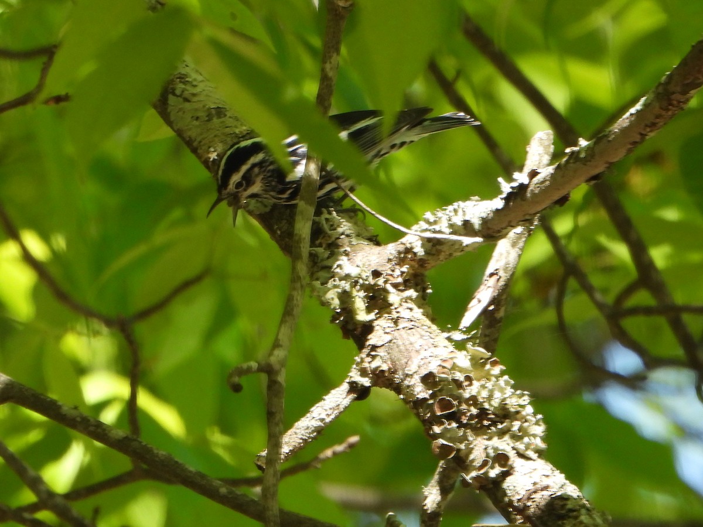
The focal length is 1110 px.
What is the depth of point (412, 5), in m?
0.273
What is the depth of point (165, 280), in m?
0.520
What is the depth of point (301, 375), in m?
0.618
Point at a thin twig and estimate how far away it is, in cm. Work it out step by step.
Position in the image: (512, 249)
Edges: (485, 348), (544, 133)
Size in pixels = sqrt((544 - 485)**2 + (348 - 133)**2) = 223 px
Physical size ~ 8.9 cm
Distance from the camera = focal length * physical size / size in pixels = 1110 * 8.9 / 223 = 44.3 cm
